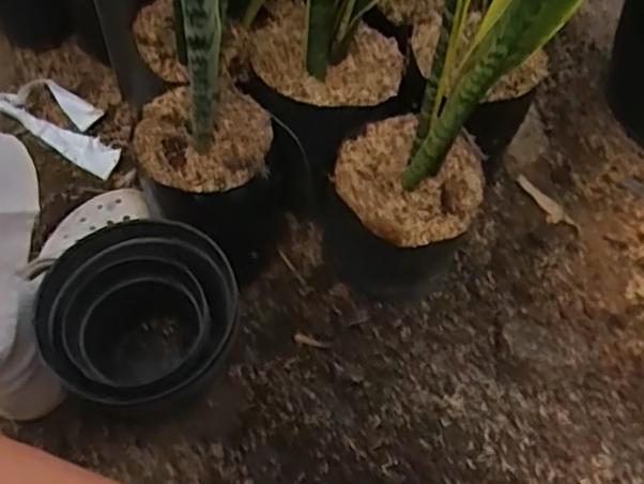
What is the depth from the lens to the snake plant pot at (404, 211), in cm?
73.8
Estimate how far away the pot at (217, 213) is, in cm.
75.9
